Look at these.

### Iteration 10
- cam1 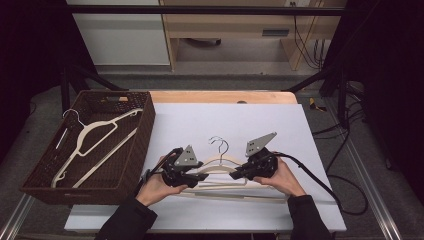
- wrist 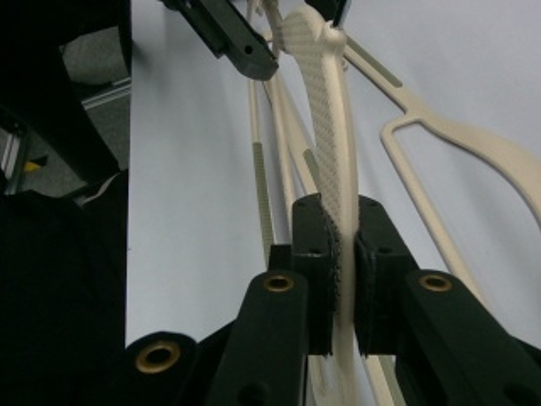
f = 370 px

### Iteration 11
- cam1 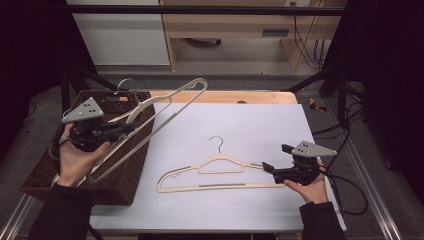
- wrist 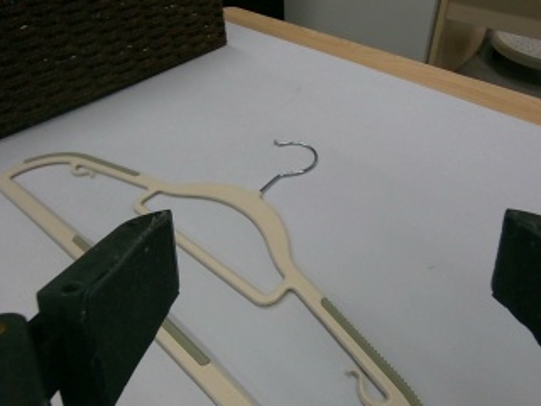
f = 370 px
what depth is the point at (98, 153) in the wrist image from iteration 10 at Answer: approximately 550 millimetres
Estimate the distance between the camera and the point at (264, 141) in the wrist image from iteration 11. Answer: approximately 359 millimetres
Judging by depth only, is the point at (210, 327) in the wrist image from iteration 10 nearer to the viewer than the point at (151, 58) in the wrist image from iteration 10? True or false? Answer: true
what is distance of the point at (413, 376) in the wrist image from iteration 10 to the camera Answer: approximately 65 millimetres
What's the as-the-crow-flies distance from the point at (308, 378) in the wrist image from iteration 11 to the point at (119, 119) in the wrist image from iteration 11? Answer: approximately 335 millimetres
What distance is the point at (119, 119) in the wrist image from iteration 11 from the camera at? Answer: approximately 410 millimetres
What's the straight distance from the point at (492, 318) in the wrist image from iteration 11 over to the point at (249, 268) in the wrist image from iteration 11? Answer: approximately 158 millimetres
